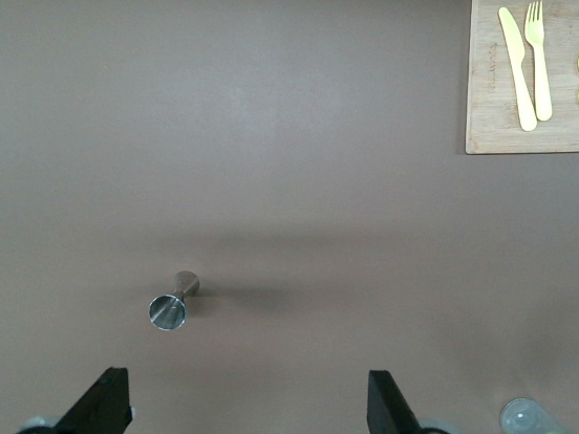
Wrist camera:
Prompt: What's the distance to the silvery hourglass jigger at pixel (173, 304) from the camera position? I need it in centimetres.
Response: 51.6 cm.

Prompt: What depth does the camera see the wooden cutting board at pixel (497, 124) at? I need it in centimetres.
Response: 58.6 cm.

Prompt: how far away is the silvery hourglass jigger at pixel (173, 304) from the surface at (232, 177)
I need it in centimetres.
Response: 20.0 cm.

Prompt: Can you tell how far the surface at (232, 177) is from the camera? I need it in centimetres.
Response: 59.8 cm.

